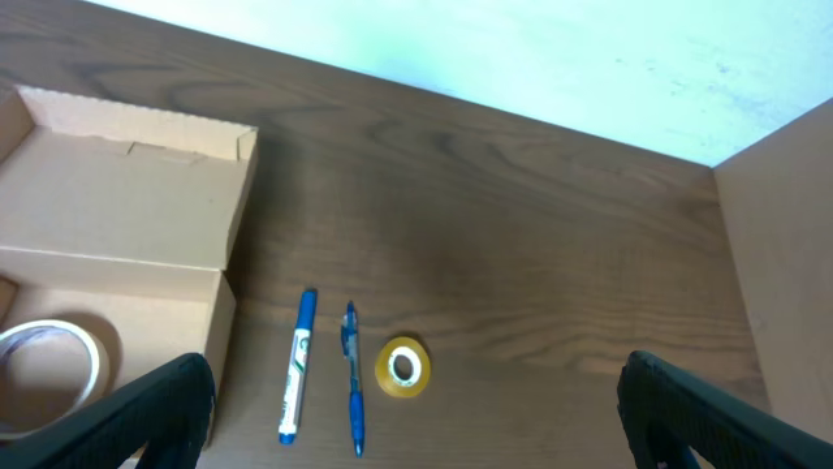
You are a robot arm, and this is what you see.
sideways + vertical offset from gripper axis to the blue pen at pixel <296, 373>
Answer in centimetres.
To center the blue pen at pixel <296, 373> on the tool axis, the gripper moves 11.2 centimetres left and 21.4 centimetres down.
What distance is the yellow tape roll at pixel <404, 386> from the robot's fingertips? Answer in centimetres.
The gap from the gripper tips to the yellow tape roll at pixel <404, 386> is around 34.0 centimetres.
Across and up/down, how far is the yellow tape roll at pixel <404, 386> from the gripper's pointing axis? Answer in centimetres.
In the tool frame, pointing the fingers straight at the yellow tape roll at pixel <404, 386> calls for a shift of 1.0 centimetres left and 23.8 centimetres down.
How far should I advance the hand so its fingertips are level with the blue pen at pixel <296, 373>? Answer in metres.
The forward offset of the blue pen at pixel <296, 373> from the gripper's fingertips along the approach axis is 0.234 metres.
